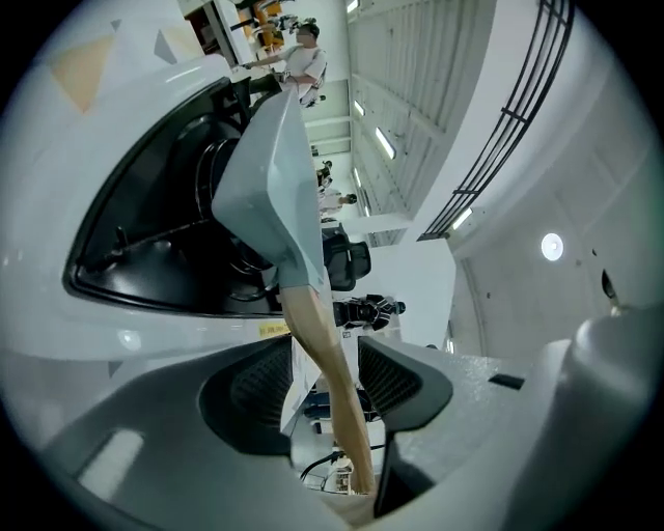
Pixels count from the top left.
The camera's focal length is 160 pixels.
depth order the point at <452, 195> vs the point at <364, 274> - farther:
the point at <452, 195>
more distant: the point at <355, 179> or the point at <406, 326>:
the point at <355, 179>
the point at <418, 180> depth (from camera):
2.44 m
